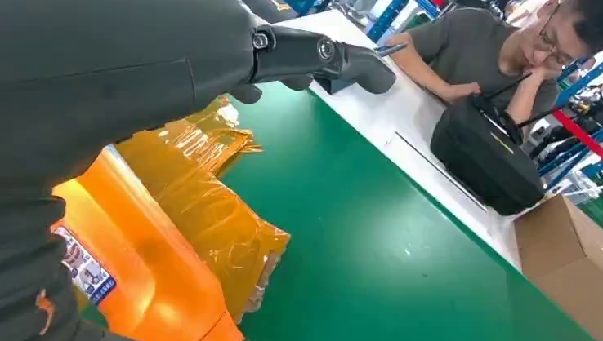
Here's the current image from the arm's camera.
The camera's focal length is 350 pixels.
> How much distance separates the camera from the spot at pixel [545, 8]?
Roughly 94.7 centimetres.
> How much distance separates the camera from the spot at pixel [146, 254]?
Roughly 22.9 centimetres.
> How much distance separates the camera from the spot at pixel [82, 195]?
Roughly 22.7 centimetres.
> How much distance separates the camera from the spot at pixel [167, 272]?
Roughly 23.1 centimetres.
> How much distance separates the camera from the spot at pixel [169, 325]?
Roughly 22.4 centimetres.
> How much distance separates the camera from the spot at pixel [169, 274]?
Roughly 23.1 centimetres.
